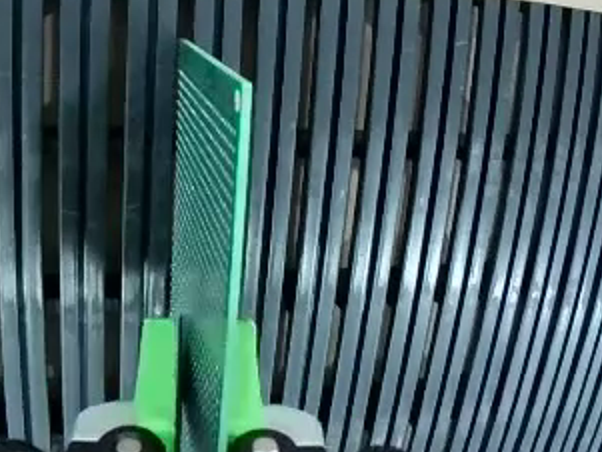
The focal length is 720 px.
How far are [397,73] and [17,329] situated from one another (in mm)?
121

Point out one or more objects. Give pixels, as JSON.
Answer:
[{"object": "BCB", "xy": [209, 173]}]

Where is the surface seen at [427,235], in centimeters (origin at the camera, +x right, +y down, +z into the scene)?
(3.6, 0.3, 20.6)

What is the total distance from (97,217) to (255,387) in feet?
0.23

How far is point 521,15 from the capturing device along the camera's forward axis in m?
0.19

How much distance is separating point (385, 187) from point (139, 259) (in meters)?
0.07

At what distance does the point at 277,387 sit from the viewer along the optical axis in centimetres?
21.0

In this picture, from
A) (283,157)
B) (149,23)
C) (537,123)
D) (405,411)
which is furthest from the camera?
(405,411)

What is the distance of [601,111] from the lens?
0.690 feet

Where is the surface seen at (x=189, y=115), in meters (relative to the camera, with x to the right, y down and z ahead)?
(-0.023, -0.023, 0.147)

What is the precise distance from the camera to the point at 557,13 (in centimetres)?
19.4

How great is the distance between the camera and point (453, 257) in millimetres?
210

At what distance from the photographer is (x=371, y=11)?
0.18 metres

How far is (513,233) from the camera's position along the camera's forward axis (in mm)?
213

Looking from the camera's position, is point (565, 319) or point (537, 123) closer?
point (537, 123)

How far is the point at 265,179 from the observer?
18.3cm

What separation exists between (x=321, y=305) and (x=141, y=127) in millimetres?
72

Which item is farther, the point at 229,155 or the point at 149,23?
the point at 149,23
